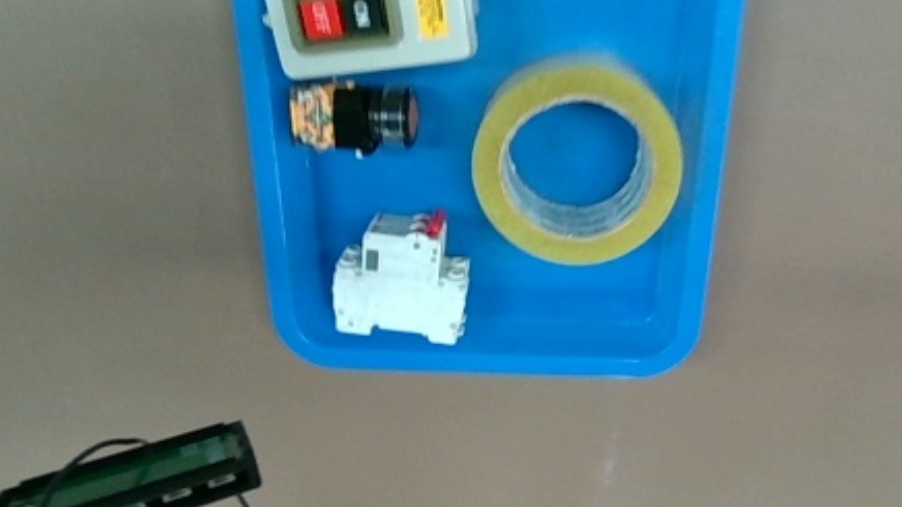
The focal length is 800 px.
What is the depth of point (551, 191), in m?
0.486
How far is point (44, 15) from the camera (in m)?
0.443
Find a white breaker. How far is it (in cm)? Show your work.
Location: (400, 282)
Opposite edges: (335, 270), (469, 280)
Size in pixels = √((469 - 335)² + (280 - 270)²) = 134 px
Actual size ≈ 7.9 cm
Distance = focal length × actual size / size in pixels = 800 × 7.9 / 134 = 47.2 cm
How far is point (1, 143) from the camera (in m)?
0.477
